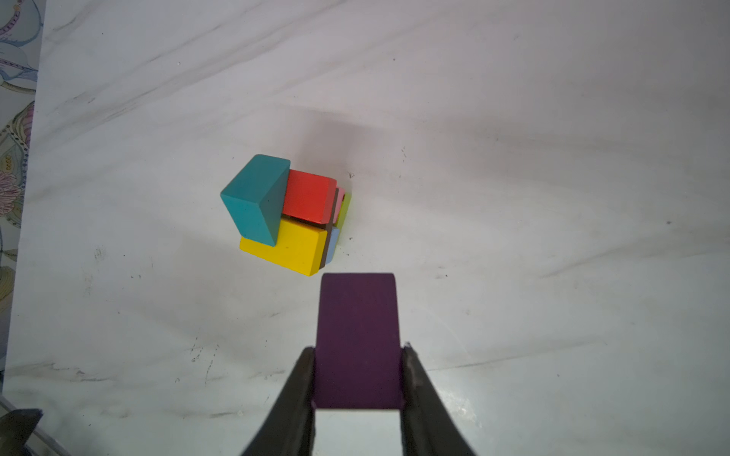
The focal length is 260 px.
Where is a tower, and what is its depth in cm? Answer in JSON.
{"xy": [284, 220], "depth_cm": 18.0}
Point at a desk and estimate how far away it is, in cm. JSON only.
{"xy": [553, 198], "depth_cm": 18.4}
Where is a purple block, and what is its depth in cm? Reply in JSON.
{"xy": [357, 312], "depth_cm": 9.3}
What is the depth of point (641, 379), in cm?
17.0
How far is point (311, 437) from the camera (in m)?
0.084
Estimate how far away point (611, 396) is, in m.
0.175
